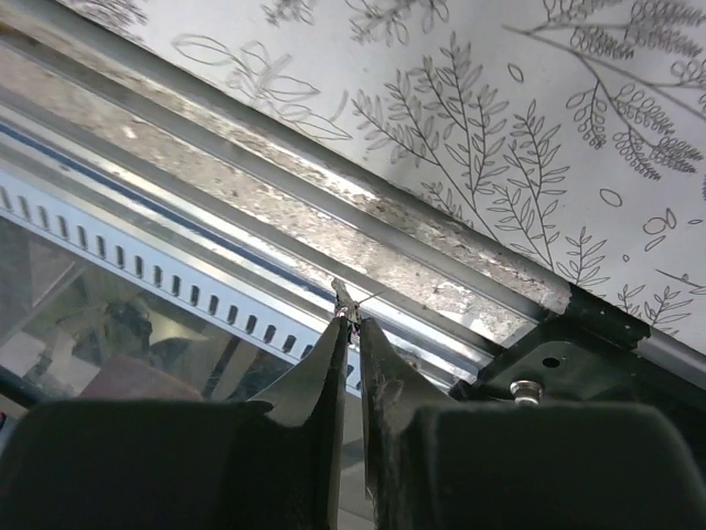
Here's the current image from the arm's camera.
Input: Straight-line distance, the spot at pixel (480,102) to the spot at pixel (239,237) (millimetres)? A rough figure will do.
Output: 115 mm
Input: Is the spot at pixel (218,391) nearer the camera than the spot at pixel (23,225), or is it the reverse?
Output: The spot at pixel (23,225)
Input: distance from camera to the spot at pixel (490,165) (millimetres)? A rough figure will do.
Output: 133 mm
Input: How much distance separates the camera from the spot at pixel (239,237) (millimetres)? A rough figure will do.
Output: 189 mm
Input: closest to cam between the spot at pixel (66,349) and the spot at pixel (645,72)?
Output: The spot at pixel (645,72)
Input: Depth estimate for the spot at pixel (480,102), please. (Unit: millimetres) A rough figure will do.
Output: 121 mm
